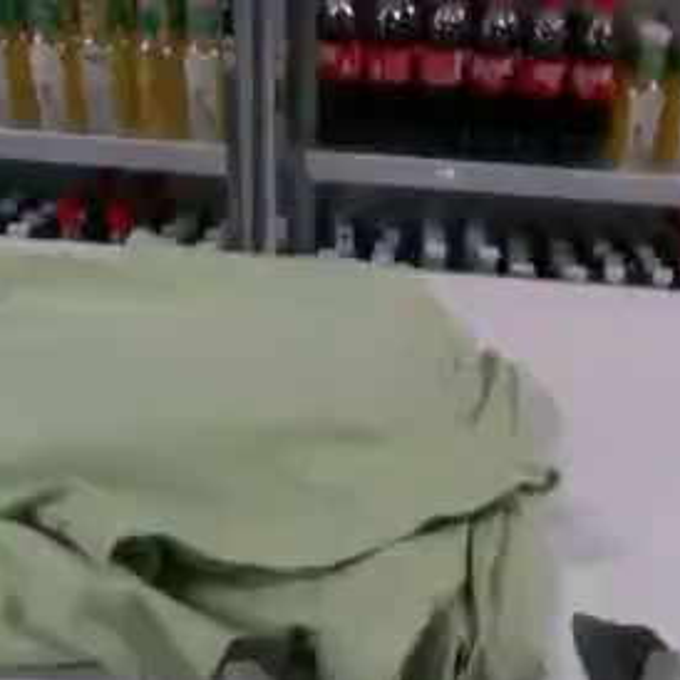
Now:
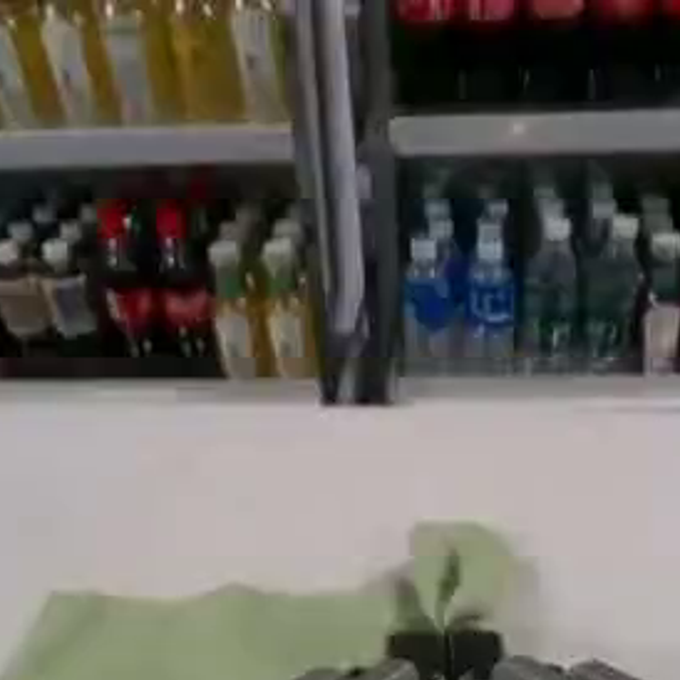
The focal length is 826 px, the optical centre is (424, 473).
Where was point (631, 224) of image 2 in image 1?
[494, 253]
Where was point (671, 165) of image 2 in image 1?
[532, 214]
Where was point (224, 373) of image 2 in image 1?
hidden
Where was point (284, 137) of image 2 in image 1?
[220, 155]
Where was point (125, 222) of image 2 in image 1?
[80, 214]
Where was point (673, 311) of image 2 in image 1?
hidden
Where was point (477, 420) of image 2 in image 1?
[315, 269]
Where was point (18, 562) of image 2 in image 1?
[41, 295]
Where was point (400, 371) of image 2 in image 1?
hidden
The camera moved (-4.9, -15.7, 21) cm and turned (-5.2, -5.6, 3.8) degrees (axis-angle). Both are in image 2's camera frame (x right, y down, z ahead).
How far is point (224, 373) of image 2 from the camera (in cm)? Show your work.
In image 1: hidden, so can't triangulate
Depth by eye ≈ 112.5 cm
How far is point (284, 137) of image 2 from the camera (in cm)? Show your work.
In image 1: (220, 155)
Lens distortion: small
Corrected for the turn = (220, 155) rotated by (5.2, 5.6, -3.8) degrees = (274, 85)
Parallax in y = 85 - 137 = -52 px
Pixels from centre = 85 - 473 = -388 px
Depth = (focal length × move down - pixels from centre × move ahead) / parallax = (826 × (-15.7) - (-388) × 21) / (-52) = (-12968.2 - (-8148)) / (-52) = -4820.2 / (-52) = 92.7 cm
